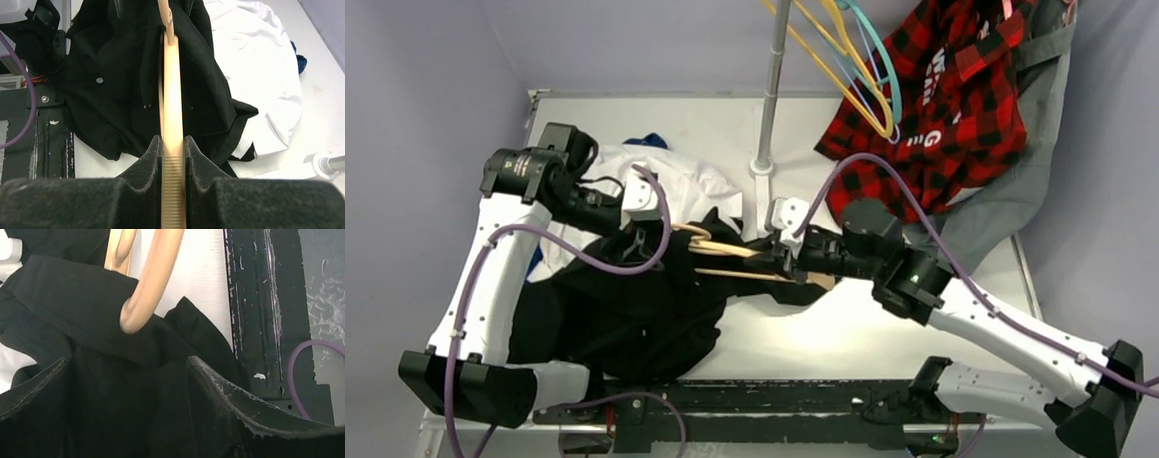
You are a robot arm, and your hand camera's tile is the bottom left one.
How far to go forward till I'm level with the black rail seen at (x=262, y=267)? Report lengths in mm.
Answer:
253mm
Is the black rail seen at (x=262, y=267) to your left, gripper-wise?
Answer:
No
